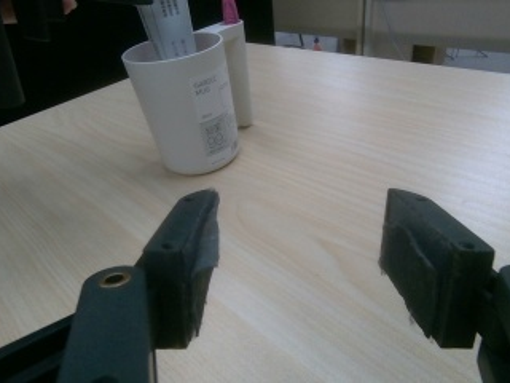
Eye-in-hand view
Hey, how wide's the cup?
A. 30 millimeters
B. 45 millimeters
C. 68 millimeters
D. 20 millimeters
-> C.
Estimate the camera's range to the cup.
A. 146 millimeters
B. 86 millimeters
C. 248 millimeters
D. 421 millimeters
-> C.
